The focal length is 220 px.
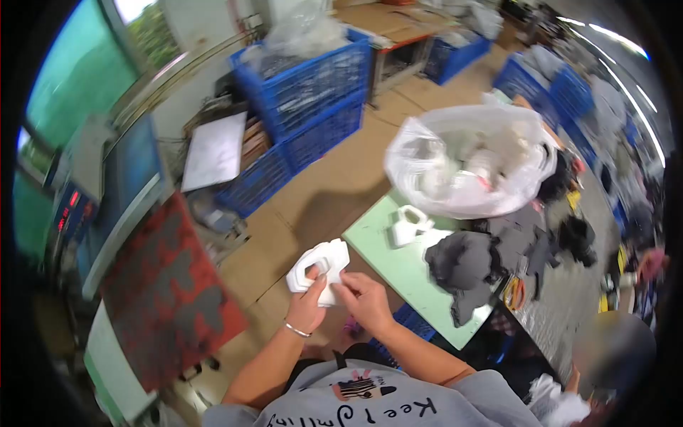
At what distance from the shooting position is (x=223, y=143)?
101.9 centimetres

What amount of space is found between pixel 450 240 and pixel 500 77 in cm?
278.1

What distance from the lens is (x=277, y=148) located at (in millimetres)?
1177

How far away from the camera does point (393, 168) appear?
636 millimetres

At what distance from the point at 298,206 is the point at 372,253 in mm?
962

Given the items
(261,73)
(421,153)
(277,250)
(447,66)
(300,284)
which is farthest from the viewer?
(447,66)

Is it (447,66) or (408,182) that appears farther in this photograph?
(447,66)

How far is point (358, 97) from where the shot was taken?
4.374 feet

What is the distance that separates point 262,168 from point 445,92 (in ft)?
6.745

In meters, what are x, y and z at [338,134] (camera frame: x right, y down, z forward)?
(-0.057, -0.511, 1.507)

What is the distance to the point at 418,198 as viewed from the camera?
60.4 cm

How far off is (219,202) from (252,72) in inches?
28.94

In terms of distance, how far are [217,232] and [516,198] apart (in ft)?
5.033

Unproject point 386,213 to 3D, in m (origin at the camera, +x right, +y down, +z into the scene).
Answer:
(0.116, 0.023, 0.637)

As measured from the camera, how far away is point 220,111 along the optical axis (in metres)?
1.040

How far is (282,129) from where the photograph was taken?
1095 mm

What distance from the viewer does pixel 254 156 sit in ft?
3.523

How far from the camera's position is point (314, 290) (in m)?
0.358

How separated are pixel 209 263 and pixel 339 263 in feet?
1.238

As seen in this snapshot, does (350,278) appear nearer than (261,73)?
Yes

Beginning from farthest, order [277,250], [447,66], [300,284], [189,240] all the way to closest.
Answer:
[447,66] > [277,250] > [189,240] > [300,284]

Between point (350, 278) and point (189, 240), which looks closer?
point (350, 278)

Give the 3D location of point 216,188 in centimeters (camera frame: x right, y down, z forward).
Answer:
(-70.0, -9.5, 102.8)
